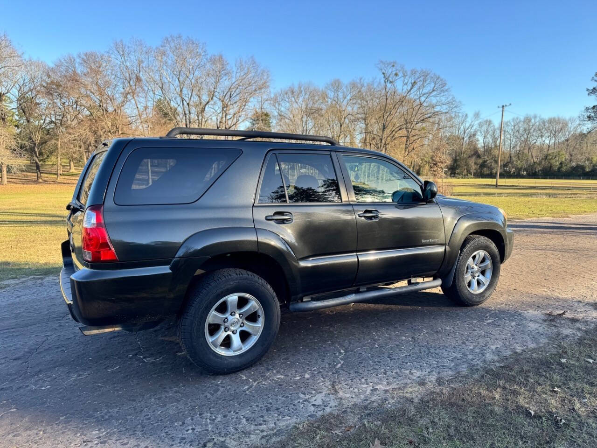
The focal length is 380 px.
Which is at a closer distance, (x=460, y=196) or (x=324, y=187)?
(x=324, y=187)

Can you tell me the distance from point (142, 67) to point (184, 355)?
141 feet

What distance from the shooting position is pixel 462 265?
181 inches

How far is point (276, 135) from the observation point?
3863 mm

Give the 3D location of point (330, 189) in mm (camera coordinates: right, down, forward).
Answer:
(323, -342, 3824)

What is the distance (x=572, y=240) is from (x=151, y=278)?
10.1m

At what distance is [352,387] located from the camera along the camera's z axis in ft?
9.84

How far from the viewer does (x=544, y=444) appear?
2328 millimetres

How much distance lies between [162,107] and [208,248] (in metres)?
44.7

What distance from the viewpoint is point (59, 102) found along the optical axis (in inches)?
1780

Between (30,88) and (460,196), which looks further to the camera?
(30,88)

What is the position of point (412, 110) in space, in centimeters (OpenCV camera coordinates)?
(1350, -1344, 4562)

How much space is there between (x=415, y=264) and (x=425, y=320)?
0.68 meters

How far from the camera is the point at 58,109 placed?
45.8m

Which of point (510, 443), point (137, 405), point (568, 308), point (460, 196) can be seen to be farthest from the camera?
point (460, 196)

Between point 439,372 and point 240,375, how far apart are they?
166 centimetres

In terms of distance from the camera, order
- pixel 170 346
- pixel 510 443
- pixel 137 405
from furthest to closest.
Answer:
pixel 170 346, pixel 137 405, pixel 510 443

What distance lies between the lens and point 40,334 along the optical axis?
3992 mm

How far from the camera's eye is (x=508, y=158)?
7931 centimetres

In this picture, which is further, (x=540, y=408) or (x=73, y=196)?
(x=73, y=196)

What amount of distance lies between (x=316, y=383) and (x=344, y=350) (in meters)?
0.64

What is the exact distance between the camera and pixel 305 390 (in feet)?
9.75

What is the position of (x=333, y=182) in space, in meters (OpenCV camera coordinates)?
(0.35, -0.42, 3.86)
